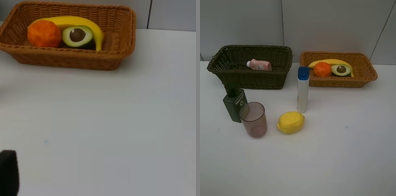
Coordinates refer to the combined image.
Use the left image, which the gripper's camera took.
What distance lies between the tan basket at pixel <67, 60> and the tips of the gripper? Reply in plain English. Right now, the tan basket at pixel <67, 60> is 434 millimeters from the gripper tips.
